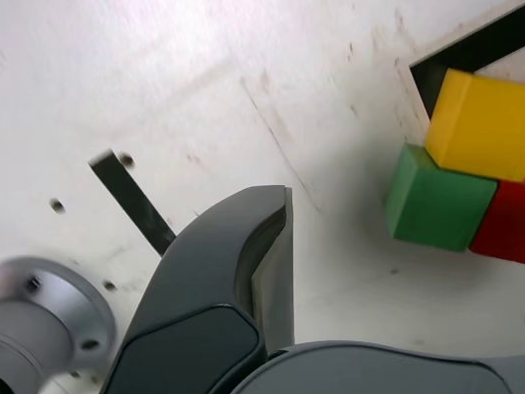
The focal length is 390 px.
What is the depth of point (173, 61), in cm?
20.9
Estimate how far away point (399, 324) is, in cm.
27.6
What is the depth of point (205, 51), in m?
0.204
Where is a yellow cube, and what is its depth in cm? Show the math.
Location: (490, 124)
Edges: (481, 177), (502, 79)
Span in the image = sqrt((502 - 481)^2 + (177 - 79)^2) = 100 px
True span: about 4.3 cm
Depth = focal length * true span / span in the image = 390 * 4.3 / 100 = 16.8 cm
